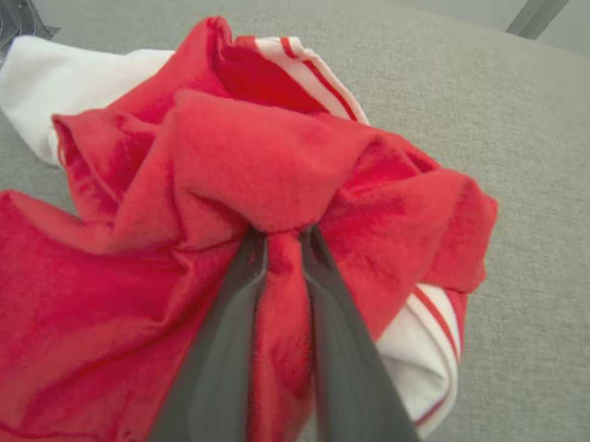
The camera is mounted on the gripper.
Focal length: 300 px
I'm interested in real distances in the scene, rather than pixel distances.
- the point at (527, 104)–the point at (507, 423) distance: 0.222m.
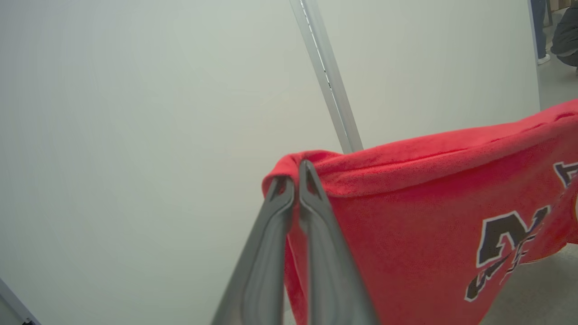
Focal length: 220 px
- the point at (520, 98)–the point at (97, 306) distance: 1.682m.
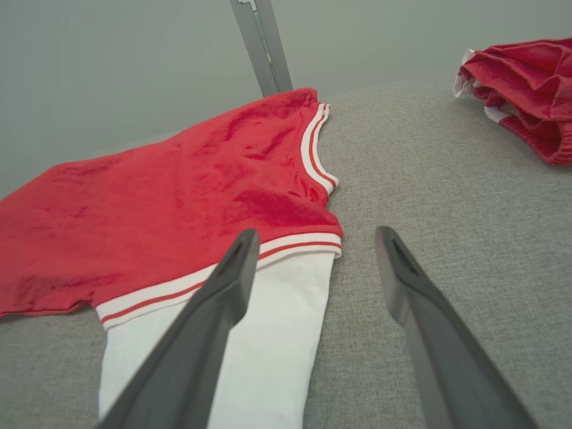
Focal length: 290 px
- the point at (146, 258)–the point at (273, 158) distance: 0.138m.
